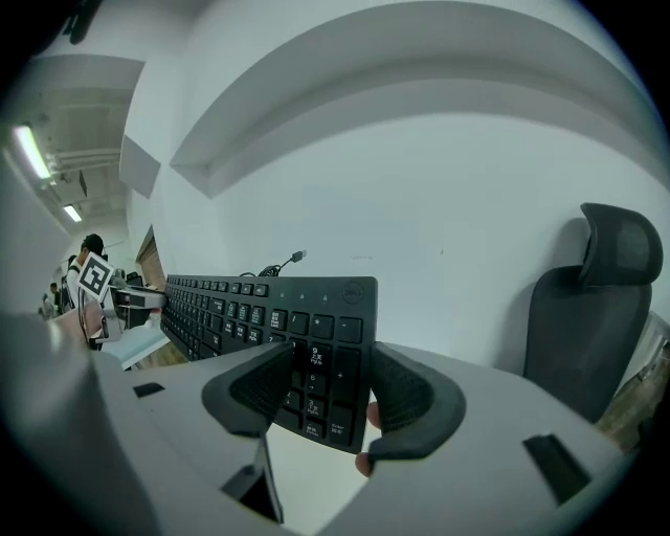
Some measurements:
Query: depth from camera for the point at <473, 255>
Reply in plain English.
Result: The point at <473, 255> lies at roughly 10.6 in from the camera.
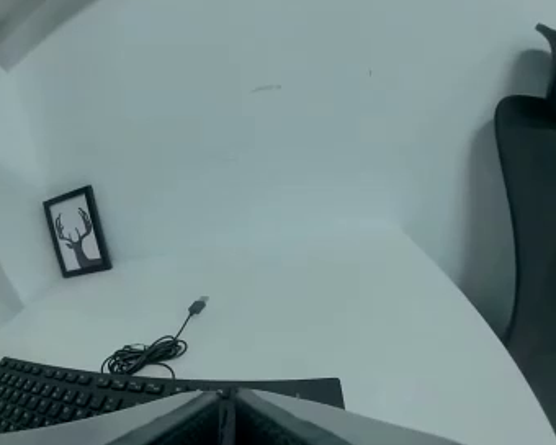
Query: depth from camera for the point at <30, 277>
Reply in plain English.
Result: The point at <30, 277> lies at roughly 15.1 in from the camera.
